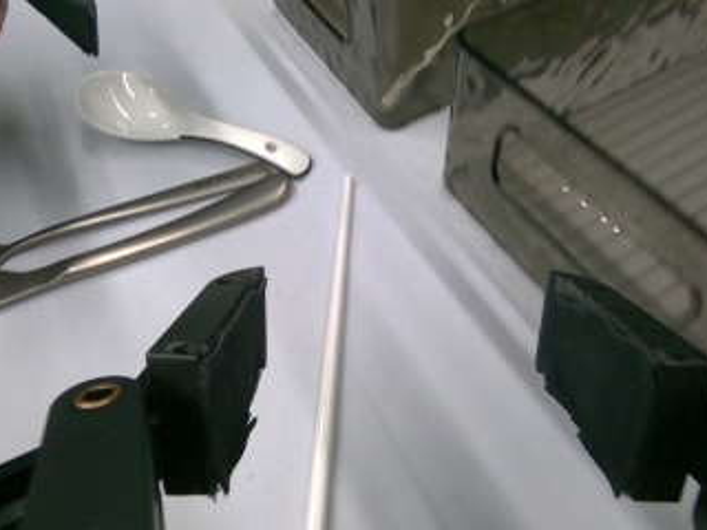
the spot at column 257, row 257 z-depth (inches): 9
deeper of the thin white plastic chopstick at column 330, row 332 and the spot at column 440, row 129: spot at column 440, row 129
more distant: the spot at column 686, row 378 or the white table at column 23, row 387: white table at column 23, row 387
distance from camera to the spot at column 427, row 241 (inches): 8
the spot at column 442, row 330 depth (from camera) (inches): 8
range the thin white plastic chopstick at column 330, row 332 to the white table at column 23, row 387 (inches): 5
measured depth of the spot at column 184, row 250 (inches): 9
